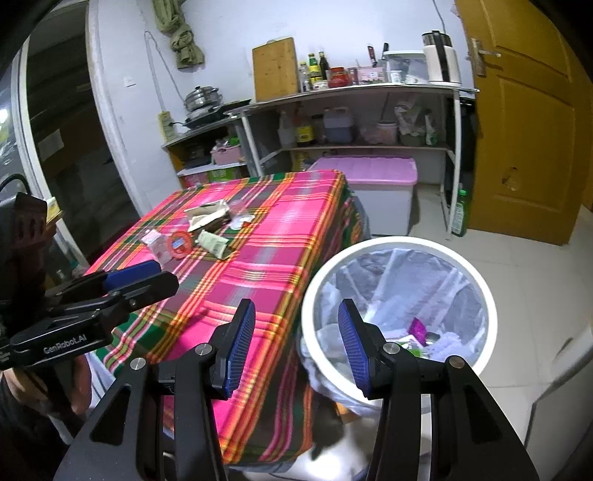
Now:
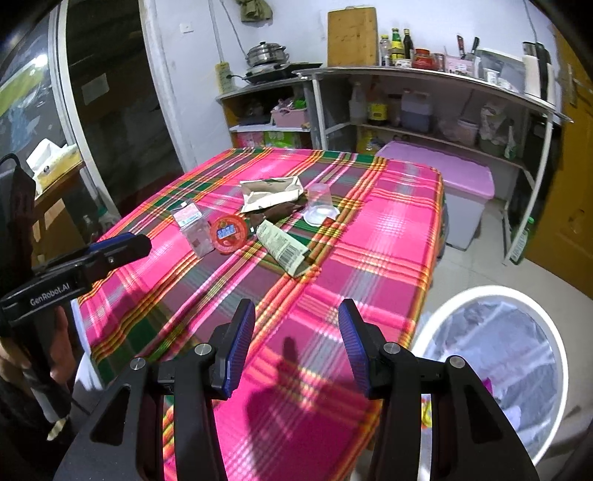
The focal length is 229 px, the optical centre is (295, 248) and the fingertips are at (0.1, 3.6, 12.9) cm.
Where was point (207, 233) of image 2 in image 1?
[166, 246]
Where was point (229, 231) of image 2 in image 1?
[180, 242]
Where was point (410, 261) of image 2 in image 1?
[300, 234]
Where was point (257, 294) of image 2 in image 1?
[200, 275]
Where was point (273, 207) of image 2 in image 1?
[209, 223]
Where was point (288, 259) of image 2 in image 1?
[217, 249]
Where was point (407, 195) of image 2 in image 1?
[307, 194]
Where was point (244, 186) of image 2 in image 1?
[188, 214]
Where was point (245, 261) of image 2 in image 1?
[192, 260]
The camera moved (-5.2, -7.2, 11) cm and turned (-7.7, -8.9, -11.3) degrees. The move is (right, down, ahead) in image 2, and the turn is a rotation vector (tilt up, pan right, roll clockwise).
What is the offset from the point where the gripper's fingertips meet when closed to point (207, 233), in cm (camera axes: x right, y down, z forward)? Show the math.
In image 1: (166, 246)
Lens distortion: too large to triangulate
Depth by eye ≈ 26.5 cm
Right of the camera ≈ -10.7 cm
Down from the camera ≈ -1.9 cm
Offset = (right, down, depth) − fingertips = (-10.7, -1.9, 26.5) − (0.1, 3.6, 12.9) = (-10.8, -5.5, 13.6) cm
Would the fingertips close on that exact spot? no
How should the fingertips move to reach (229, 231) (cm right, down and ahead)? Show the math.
In image 1: (180, 242)
Lens distortion: too large to triangulate
Depth by eye ≈ 26.4 cm
Right of the camera ≈ -7.8 cm
Down from the camera ≈ -2.1 cm
Offset = (right, down, depth) − fingertips = (-7.8, -2.1, 26.4) − (0.1, 3.6, 12.9) = (-7.9, -5.7, 13.5) cm
Would the fingertips close on that exact spot? no
